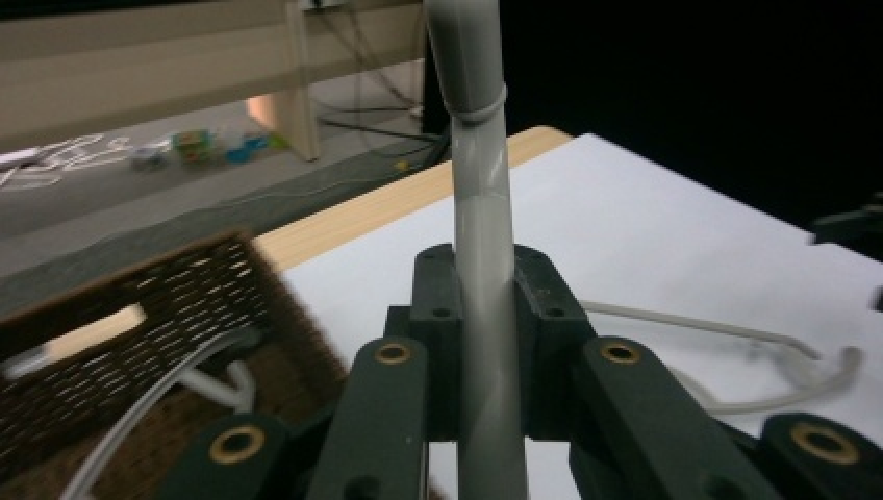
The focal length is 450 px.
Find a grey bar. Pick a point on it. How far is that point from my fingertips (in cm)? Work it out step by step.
Where the fingertips would meet: at (482, 275), depth ≈ 11.2 cm
Grey bar: at (484, 259), depth ≈ 9.8 cm
Ahead = object depth − fingertip depth = 9.8 − 11.2 = -1.4 cm
Right of the fingertips ≈ -0.1 cm
Down from the fingertips ≈ -0.4 cm
Total distance = √(ahead² + right² + down²) = √((-1.4)² + (-0.1)² + (-0.4)²) = 1.5 cm
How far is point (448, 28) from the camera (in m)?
0.089
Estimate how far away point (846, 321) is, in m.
0.480
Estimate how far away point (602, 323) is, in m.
0.461
